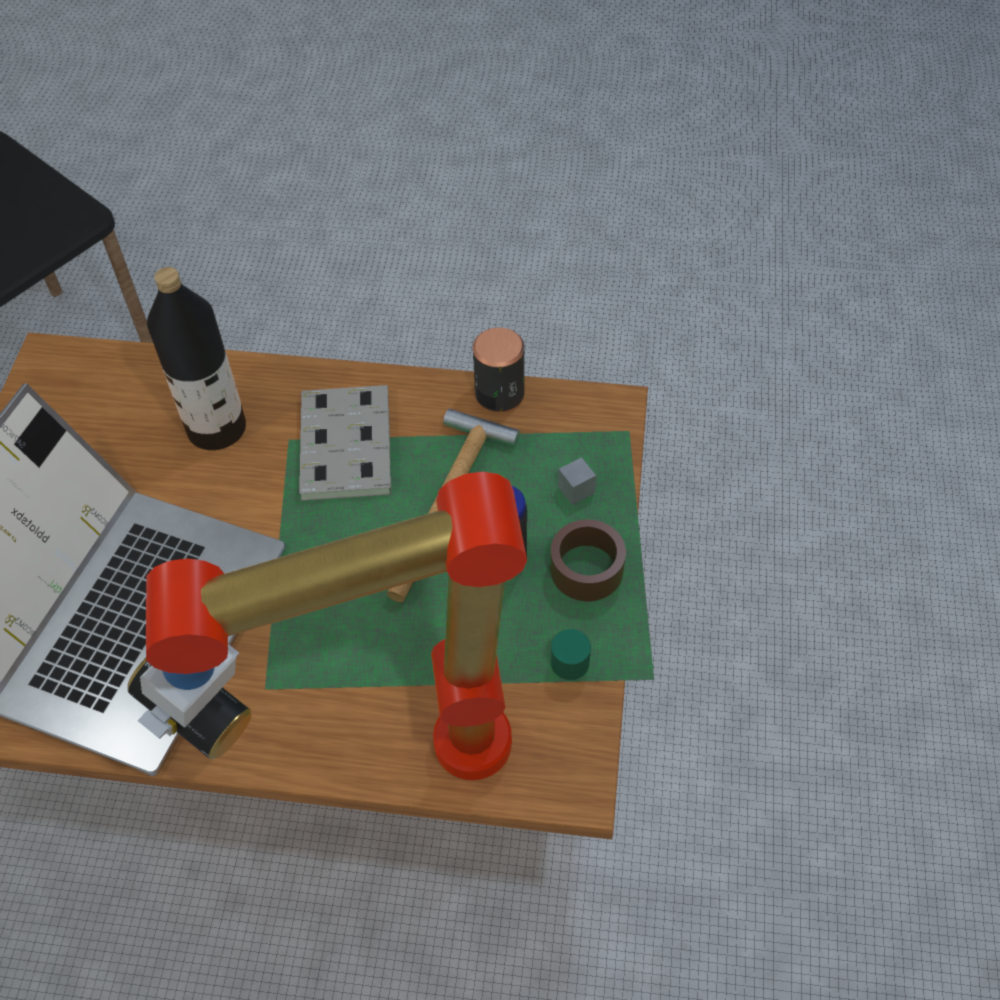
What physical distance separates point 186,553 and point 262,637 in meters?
0.169

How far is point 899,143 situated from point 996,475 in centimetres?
104.3

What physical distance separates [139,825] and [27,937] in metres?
0.248

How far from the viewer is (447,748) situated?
1503 mm

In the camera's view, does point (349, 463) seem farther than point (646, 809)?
No

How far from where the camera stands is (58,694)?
157.6 centimetres

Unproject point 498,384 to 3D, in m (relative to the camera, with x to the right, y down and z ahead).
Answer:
(-0.002, -0.165, 1.782)

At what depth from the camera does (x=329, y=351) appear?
2813 mm

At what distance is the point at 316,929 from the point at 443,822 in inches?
10.93

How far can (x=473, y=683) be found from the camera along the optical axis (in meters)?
1.342

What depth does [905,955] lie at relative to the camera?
2.048m

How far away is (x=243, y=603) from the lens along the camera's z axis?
111.4 centimetres

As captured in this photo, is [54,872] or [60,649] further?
[54,872]

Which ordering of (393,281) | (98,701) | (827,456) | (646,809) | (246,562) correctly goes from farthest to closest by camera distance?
(393,281), (827,456), (646,809), (246,562), (98,701)

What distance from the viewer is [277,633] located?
1635 millimetres

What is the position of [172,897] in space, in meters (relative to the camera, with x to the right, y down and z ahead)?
(-0.558, 0.677, 2.121)

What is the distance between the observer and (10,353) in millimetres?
2824
